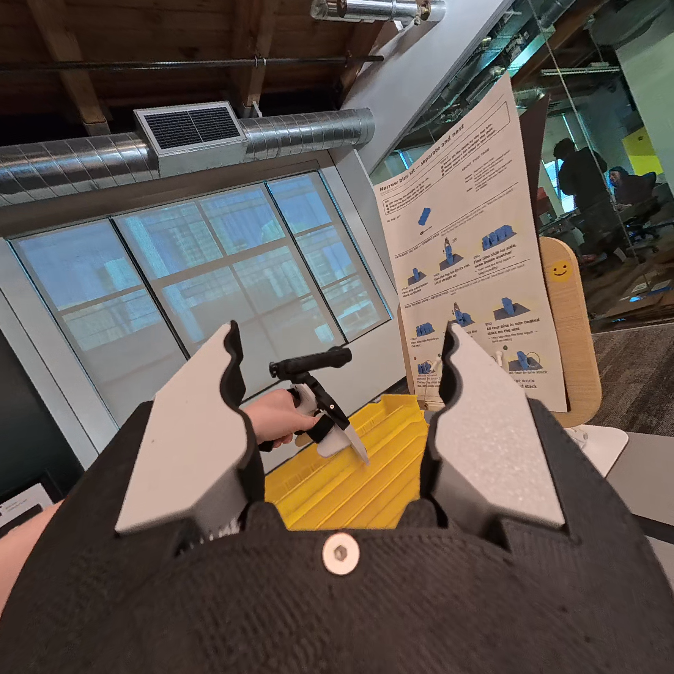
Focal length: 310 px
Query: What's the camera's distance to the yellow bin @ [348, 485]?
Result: About 0.429 meters
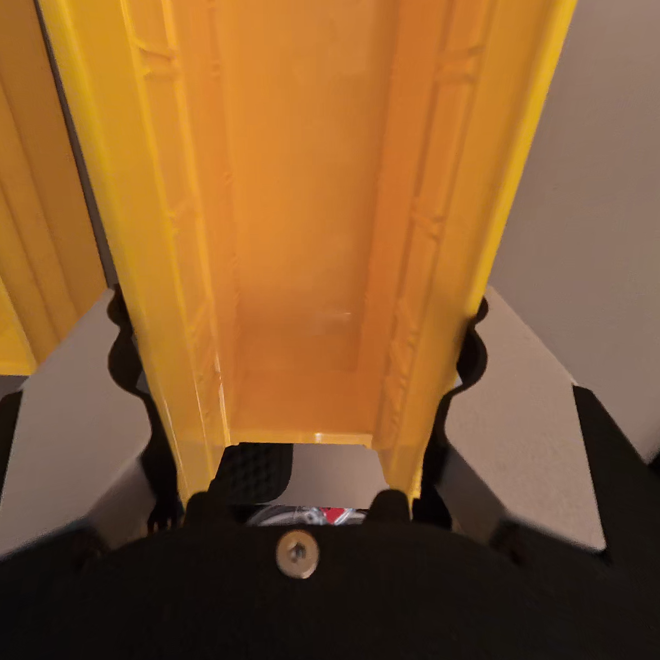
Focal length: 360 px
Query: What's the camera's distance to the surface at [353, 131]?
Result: About 0.175 meters
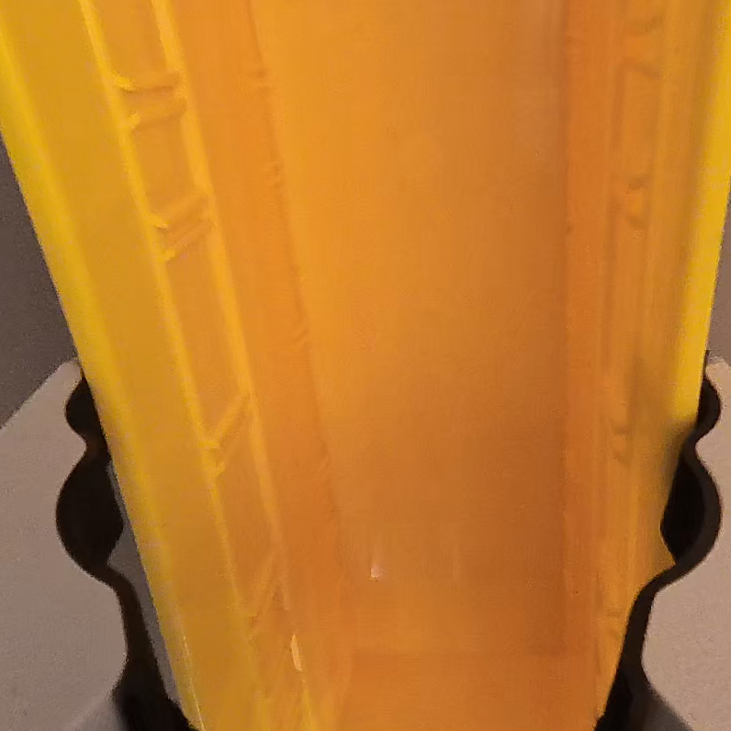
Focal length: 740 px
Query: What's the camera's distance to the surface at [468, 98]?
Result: About 0.197 meters
